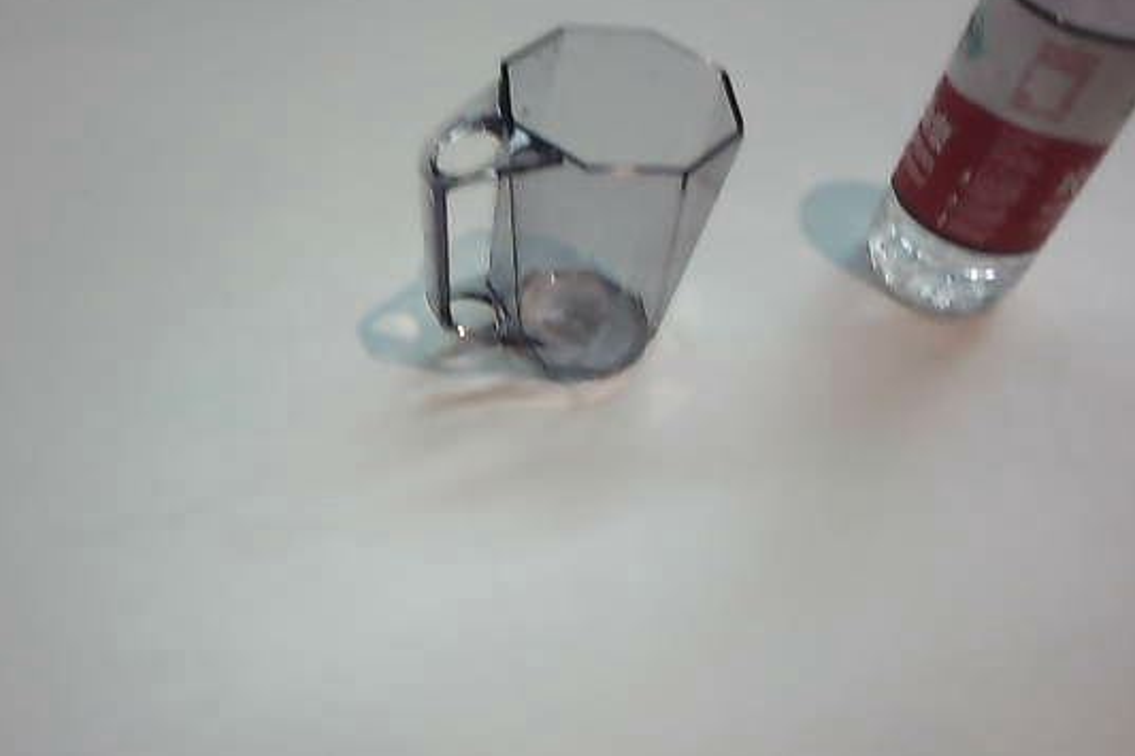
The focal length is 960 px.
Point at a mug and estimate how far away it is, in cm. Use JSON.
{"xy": [597, 196], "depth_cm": 30.4}
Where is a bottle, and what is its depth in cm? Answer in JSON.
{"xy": [1014, 118], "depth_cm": 34.5}
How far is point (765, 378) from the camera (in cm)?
38.6
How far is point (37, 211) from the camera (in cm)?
41.1
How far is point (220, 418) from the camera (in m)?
0.35
